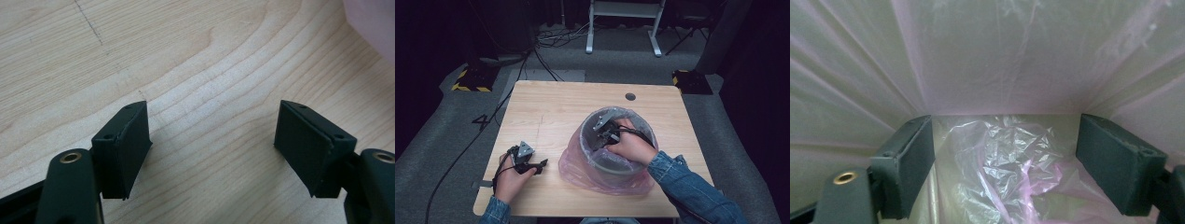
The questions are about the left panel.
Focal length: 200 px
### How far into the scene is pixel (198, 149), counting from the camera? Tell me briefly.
Pixel (198, 149) sits about 106 mm away.

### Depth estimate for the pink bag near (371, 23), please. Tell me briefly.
About 136 mm from the camera.

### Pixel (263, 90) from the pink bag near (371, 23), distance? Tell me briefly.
Estimated: 92 mm.

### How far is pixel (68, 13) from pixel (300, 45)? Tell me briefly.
About 175 mm.

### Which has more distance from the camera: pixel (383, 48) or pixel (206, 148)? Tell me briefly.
The farther one is pixel (383, 48).

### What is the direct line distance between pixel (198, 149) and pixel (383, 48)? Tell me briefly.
Approximately 139 mm.

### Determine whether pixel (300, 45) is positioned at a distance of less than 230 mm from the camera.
yep

